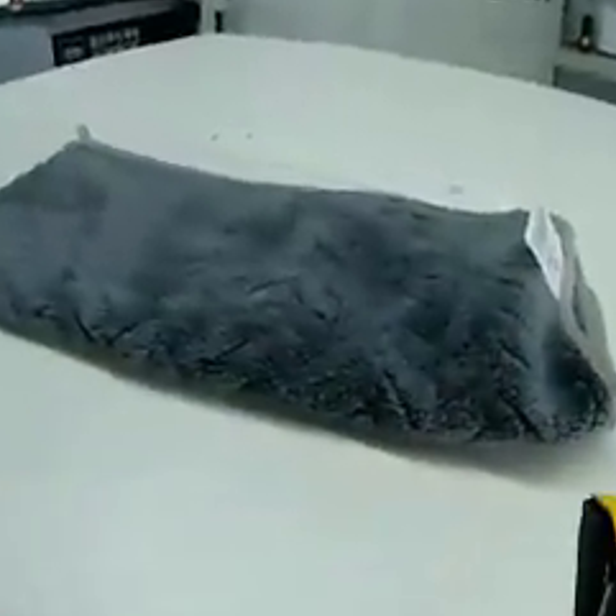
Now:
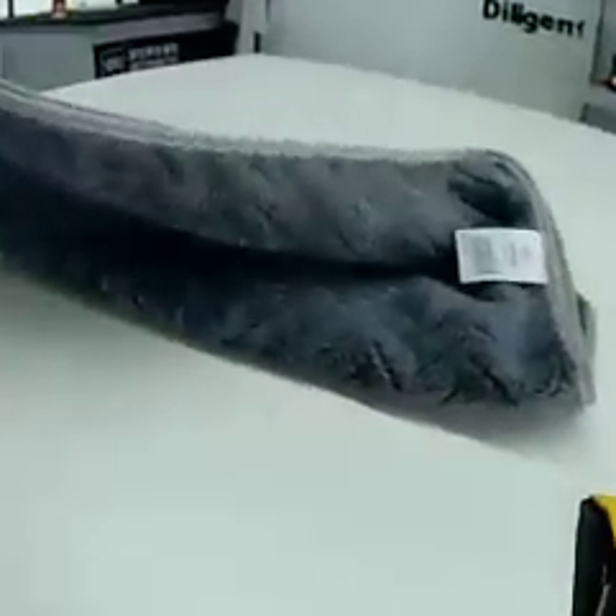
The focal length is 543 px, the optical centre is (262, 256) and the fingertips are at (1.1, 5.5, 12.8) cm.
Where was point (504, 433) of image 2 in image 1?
[534, 464]
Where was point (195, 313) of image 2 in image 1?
[174, 331]
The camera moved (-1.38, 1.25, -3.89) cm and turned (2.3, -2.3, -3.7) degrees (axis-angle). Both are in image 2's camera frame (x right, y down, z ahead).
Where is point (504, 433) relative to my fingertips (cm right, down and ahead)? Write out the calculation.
Same point in image 1: (534, 464)
Lens distortion: significant, but it mostly cancels in the depth
With the camera's turn undone = (534, 464) rotated by (-2.3, 2.3, 3.7) degrees = (551, 513)
Disparity in y = 513 - 433 = 80 px
Pixels from centre = 513 - 256 = 257 px
Depth = (focal length · move down - pixels from centre · move ahead) / disparity = (543 · 1.25 - 257 · (-3.89)) / 80 = (678.75 - (-999.73)) / 80 = 1678.48 / 80 = 21.0 cm
Right of the camera ≈ 10.5 cm
Down from the camera ≈ 7.7 cm
From the fingertips = (right, down, depth) - fingertips = (10.5, 7.7, 21.0) - (1.1, 5.5, 12.8) = (9.4, 2.2, 8.2) cm
Between the fingers? no
